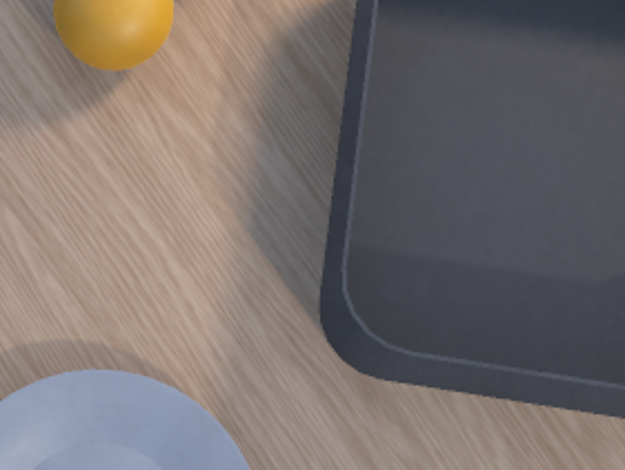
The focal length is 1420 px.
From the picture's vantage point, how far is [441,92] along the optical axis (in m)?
1.002

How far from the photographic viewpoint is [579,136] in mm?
1008

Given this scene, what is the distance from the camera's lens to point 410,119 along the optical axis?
39.11 inches

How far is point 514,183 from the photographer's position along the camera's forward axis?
99.2 cm
